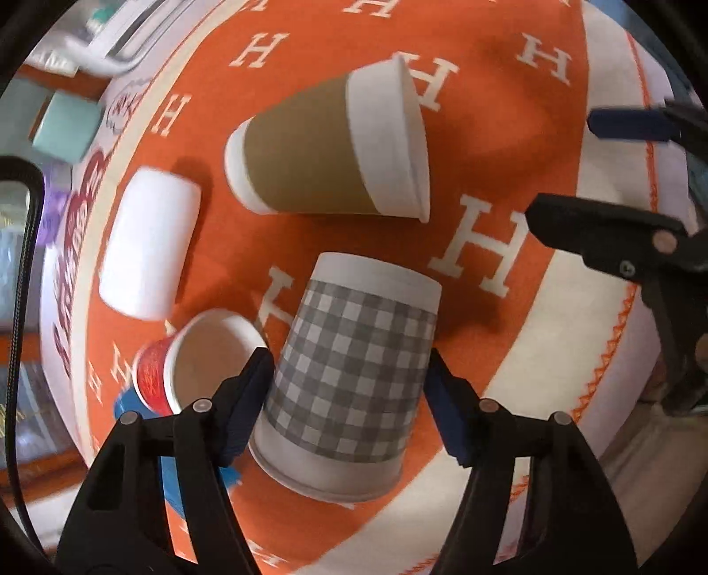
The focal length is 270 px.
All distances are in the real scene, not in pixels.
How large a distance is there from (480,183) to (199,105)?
246 millimetres

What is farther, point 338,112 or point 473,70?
point 473,70

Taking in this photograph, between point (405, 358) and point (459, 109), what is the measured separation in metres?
0.151

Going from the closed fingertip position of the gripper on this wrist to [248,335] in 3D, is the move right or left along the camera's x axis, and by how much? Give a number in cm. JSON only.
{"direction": "left", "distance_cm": 5.9}

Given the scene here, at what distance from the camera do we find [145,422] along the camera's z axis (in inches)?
2.53

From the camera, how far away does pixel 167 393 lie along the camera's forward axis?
0.101 metres

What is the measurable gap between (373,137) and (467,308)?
9.9 cm

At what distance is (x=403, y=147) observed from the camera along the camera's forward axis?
81mm

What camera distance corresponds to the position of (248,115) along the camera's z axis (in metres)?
0.174

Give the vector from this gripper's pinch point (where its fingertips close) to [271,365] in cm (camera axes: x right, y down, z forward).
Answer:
(-3.2, 0.3, -1.9)

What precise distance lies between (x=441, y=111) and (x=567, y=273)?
124 mm

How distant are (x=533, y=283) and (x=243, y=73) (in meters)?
0.276

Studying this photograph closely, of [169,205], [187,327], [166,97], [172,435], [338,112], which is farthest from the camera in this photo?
[166,97]

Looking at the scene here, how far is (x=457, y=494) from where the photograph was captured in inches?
5.13

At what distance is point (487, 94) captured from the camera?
0.131 m

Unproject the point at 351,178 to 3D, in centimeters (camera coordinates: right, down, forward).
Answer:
(0.2, -3.7, 9.7)

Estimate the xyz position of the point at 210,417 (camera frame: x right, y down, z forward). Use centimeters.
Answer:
(-4.3, 4.4, 6.9)

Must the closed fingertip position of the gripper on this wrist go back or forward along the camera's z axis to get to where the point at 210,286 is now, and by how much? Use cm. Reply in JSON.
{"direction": "forward", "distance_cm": 4.5}

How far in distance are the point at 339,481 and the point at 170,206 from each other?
17.2 cm

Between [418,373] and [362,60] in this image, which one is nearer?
[418,373]

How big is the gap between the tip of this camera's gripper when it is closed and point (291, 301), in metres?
0.049

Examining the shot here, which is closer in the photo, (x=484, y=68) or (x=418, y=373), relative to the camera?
(x=418, y=373)

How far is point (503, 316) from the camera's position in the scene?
130 mm

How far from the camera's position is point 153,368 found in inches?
4.55

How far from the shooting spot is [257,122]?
106 millimetres

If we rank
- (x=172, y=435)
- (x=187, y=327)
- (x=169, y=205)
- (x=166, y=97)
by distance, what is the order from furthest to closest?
(x=166, y=97)
(x=169, y=205)
(x=187, y=327)
(x=172, y=435)

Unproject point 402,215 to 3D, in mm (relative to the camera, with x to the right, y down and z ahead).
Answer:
(24, -27, 114)
